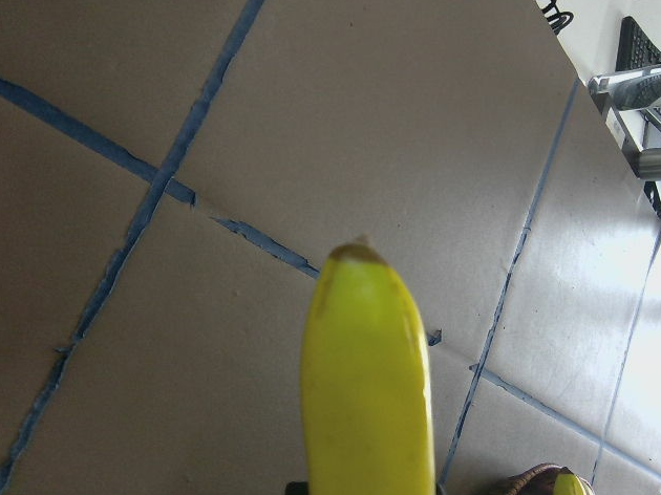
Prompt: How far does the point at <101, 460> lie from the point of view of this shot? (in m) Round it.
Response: 0.29 m

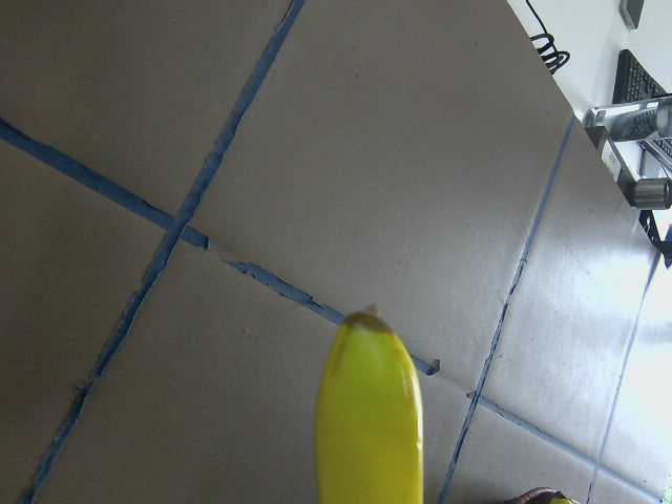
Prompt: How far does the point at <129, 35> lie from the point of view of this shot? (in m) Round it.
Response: 0.29 m

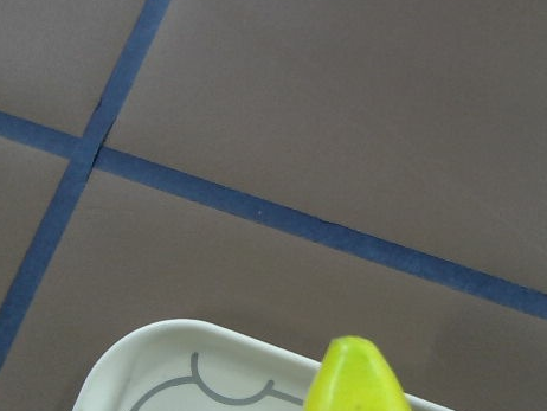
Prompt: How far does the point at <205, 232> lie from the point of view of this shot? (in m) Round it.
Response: 0.22 m

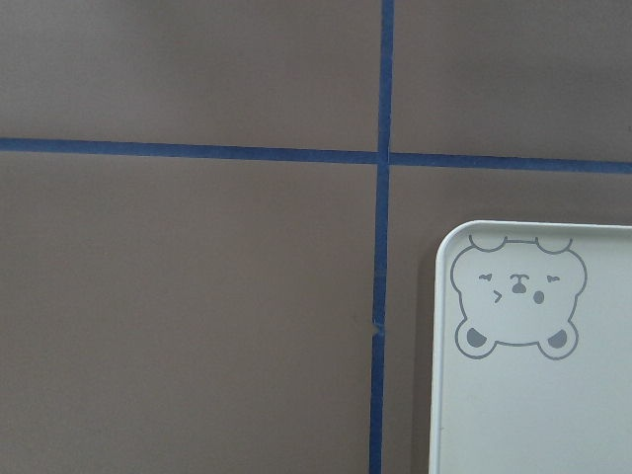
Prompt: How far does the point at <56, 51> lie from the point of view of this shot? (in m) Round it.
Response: 0.36 m

